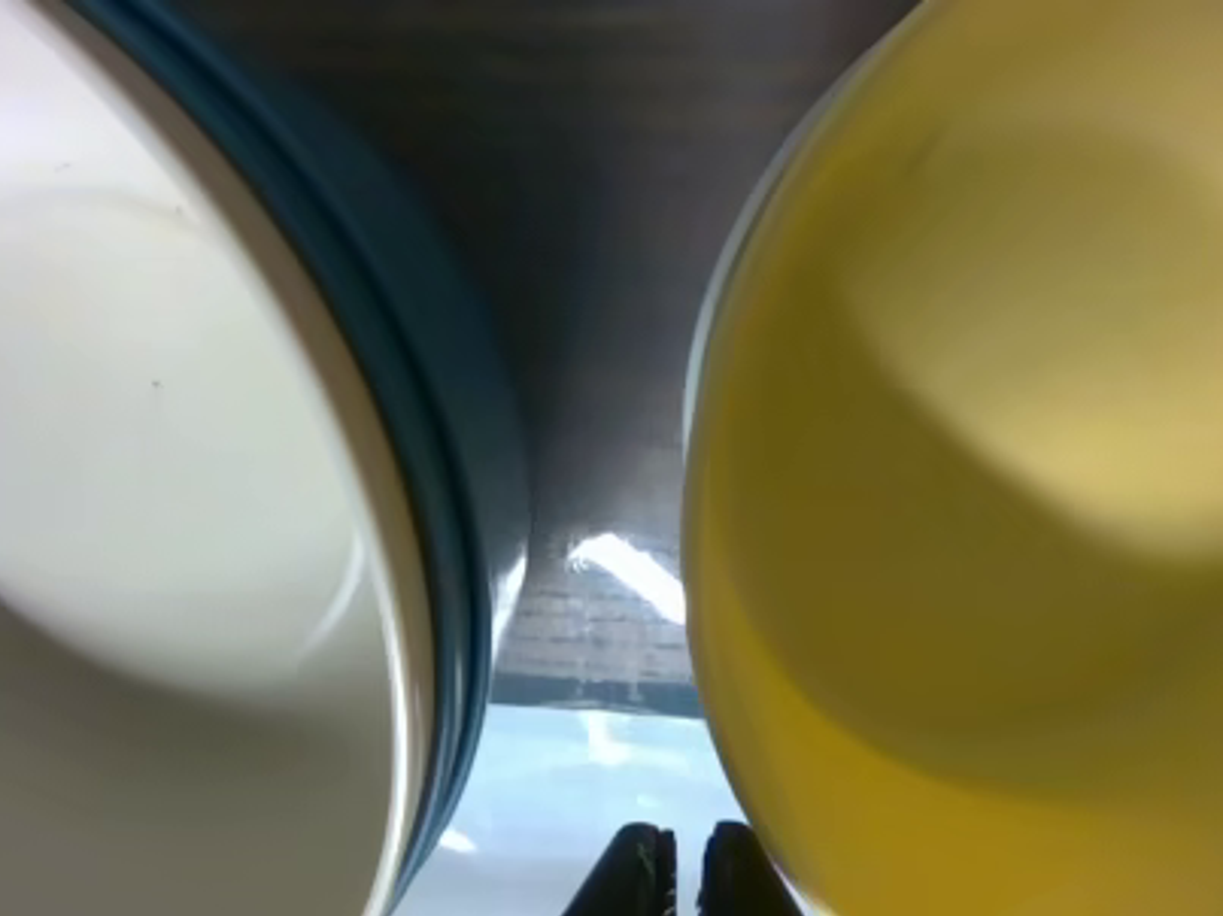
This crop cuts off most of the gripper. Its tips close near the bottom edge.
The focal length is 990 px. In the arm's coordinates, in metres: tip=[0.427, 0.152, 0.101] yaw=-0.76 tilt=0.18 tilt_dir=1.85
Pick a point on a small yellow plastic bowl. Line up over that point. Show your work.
Small yellow plastic bowl: pixel (1175, 474)
Going straight down, the gripper lands at: (738, 646)
Offset right in the picture ≈ 0.066 m
Offset up in the picture ≈ 0.024 m
Picture right, in the arm's axes = (cos(yaw), sin(yaw)) = (cos(-0.76), sin(-0.76)) = (0.725, -0.689)
Picture up, in the arm's axes = (-sin(yaw), cos(yaw)) = (0.689, 0.725)
Move = offset right × picture right + offset up × picture up = 0.066 × (0.725, -0.689) + 0.024 × (0.689, 0.725) = (0.064, -0.028) m
Goal = tip + move = (0.427, 0.152) + (0.064, -0.028) = (0.491, 0.124) m
Length of the move = √(0.064² + (-0.028)²) = 0.070 m
Lined up already (within 0.02 m)? 0.070 ≥ 0.02, so no
